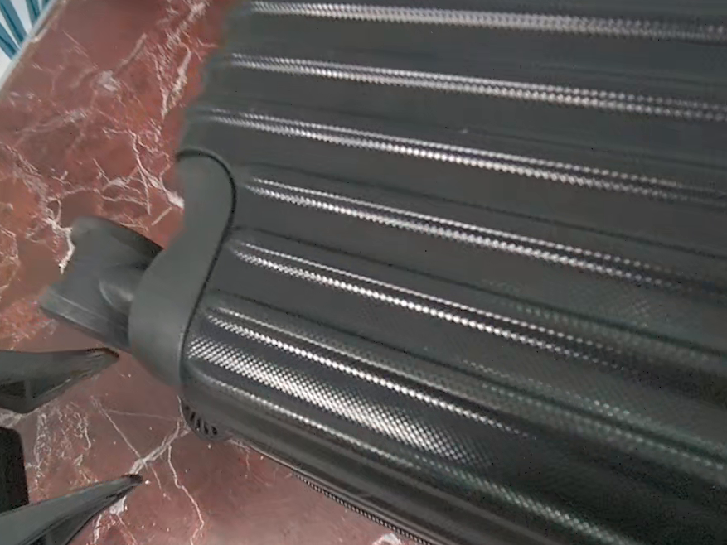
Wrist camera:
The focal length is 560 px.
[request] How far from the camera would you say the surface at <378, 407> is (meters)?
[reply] 0.143 meters
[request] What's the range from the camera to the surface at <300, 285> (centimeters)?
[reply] 15.9 centimeters
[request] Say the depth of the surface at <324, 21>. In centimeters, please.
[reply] 19.0 centimeters
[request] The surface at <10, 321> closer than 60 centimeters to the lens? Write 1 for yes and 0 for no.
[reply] 1
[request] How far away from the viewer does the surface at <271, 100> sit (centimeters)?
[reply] 18.4 centimeters
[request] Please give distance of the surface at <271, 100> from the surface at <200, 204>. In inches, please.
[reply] 1.5 inches
